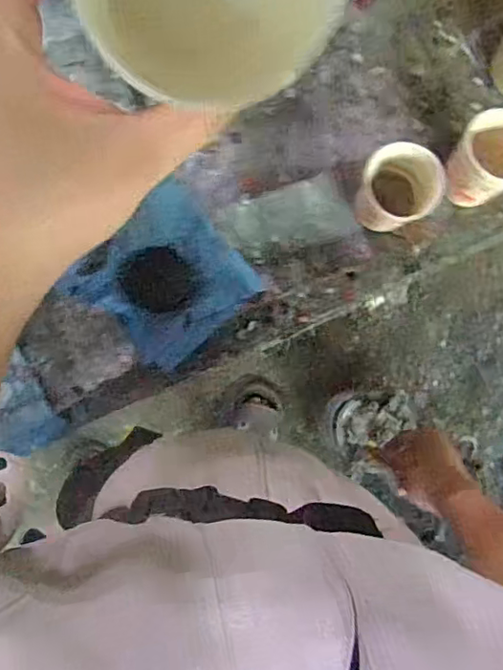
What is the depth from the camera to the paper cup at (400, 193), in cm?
56.3
